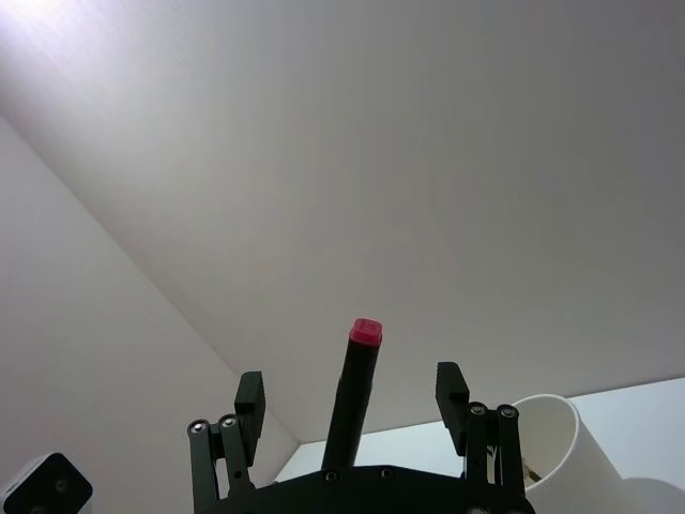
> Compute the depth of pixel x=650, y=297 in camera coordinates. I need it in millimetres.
I'd estimate 370 millimetres.
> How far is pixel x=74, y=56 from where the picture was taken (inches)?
23.3 inches from the camera.
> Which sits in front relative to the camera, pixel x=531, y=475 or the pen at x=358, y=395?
The pen at x=358, y=395 is nearer the lens.
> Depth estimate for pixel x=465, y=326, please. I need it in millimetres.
Its depth is about 510 millimetres.
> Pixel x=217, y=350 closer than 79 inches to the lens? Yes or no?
Yes
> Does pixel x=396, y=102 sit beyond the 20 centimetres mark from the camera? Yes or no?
Yes
